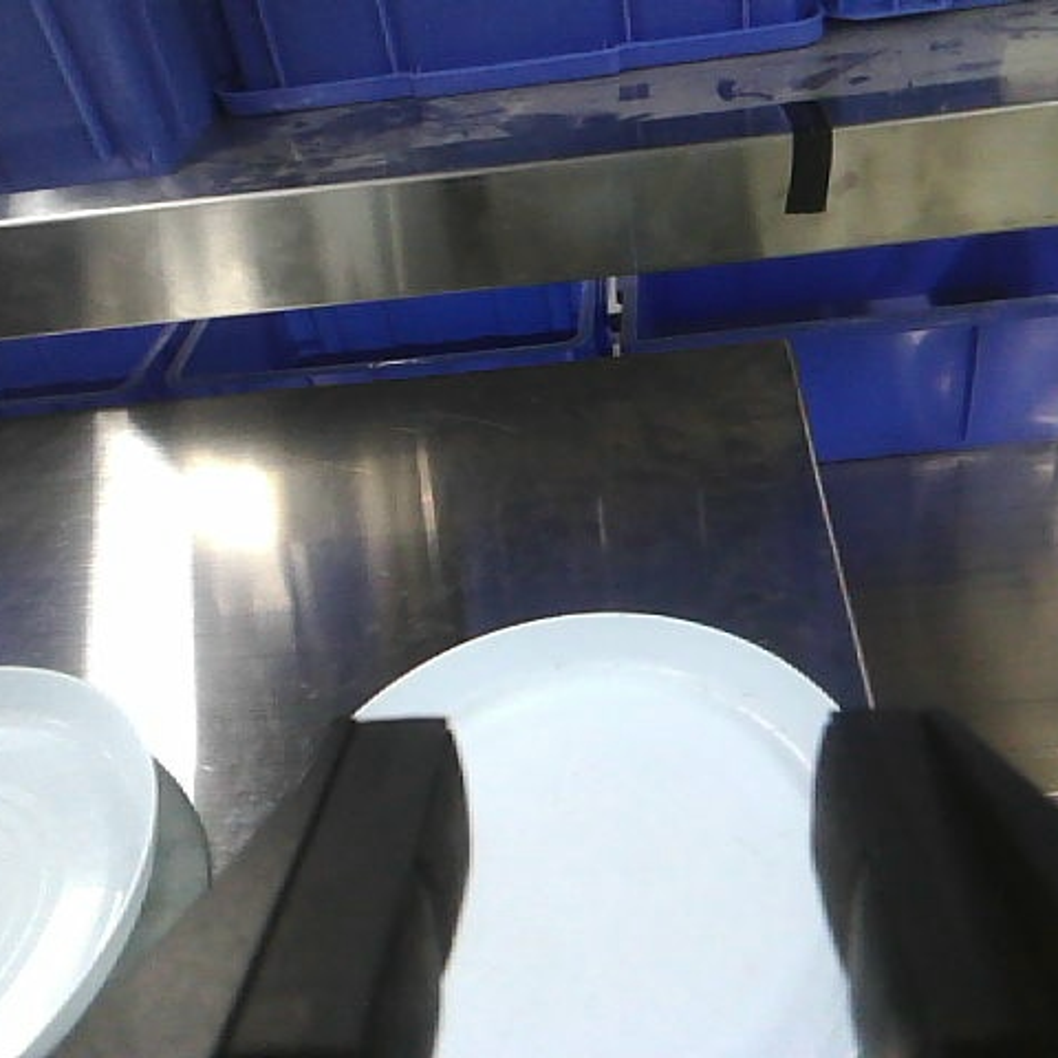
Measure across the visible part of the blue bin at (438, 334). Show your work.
Physical size ≈ 44.6 cm
Edge pixels: (172, 361), (600, 319)
Size in the image = √((600 - 172)² + (361 - 319)²) = 430 px
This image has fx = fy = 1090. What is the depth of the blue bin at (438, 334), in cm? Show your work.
Distance from the camera = focal length × physical size / size in the image = 1090 × 44.6 / 430 = 113.1 cm
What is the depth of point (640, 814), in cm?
34.0
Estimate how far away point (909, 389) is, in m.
1.06
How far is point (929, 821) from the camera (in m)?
0.09
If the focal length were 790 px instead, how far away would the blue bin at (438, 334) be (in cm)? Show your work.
Distance from the camera = focal length × physical size / size in the image = 790 × 44.6 / 430 = 81.9 cm
